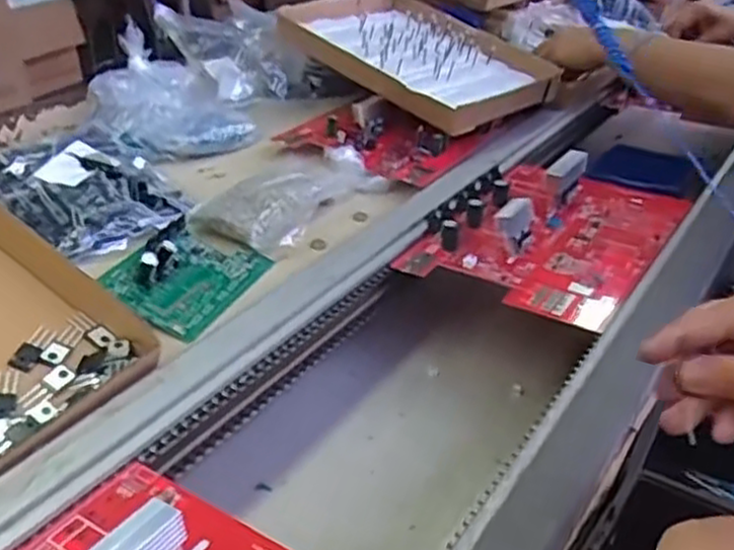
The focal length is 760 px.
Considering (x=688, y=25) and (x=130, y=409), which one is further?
(x=688, y=25)

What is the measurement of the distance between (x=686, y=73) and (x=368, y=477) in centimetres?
57.2

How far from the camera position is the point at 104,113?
87.9 cm

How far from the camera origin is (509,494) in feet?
1.423

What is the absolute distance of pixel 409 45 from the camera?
1015 millimetres

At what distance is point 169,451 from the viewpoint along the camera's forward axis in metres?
0.496

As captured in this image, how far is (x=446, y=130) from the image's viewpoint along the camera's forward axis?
0.883 m

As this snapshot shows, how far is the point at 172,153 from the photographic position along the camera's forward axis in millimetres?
849

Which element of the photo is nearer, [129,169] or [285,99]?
[129,169]

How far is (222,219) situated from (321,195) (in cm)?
11.4

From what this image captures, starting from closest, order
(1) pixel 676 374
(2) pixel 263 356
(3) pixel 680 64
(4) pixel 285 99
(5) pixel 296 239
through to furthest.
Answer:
(1) pixel 676 374 < (2) pixel 263 356 < (5) pixel 296 239 < (3) pixel 680 64 < (4) pixel 285 99

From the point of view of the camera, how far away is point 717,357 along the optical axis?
12.79 inches

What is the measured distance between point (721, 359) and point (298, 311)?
0.351 m

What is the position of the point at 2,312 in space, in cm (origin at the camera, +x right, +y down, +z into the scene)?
(-28.7, 3.0, 59.8)

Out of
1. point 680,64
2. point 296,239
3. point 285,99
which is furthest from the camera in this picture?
point 285,99

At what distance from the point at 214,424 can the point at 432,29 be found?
709mm

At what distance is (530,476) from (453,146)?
50.8 cm

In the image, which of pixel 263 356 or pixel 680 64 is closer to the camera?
pixel 263 356

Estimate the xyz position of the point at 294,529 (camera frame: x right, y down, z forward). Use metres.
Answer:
(-0.054, 0.191, 0.564)

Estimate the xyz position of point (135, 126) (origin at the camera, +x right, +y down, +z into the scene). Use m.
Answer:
(-0.263, -0.169, 0.866)

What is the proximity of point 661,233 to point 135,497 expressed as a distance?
1.799ft

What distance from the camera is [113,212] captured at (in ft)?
2.348

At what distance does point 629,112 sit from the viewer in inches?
45.96
